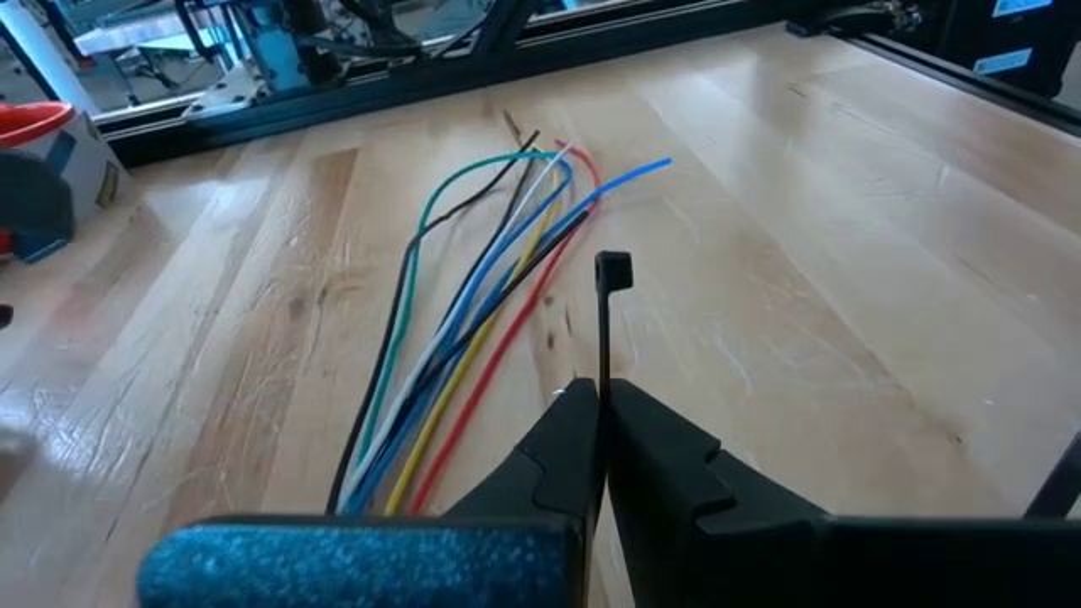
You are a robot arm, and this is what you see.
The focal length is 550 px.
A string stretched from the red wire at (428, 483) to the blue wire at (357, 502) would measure 1.9cm.
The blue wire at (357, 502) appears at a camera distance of 14.6cm.
